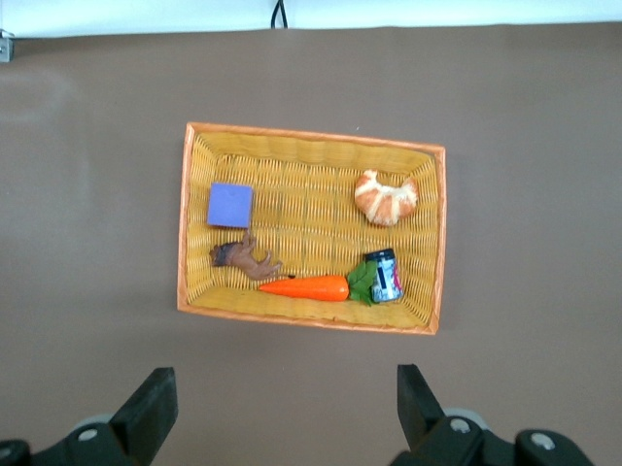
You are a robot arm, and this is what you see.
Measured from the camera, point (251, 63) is 636 mm away.
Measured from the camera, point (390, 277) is 574 mm away.
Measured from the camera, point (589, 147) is 633 mm away.
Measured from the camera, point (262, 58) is 637 mm away.
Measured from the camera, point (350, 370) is 615 mm away.
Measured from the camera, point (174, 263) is 620 mm away.
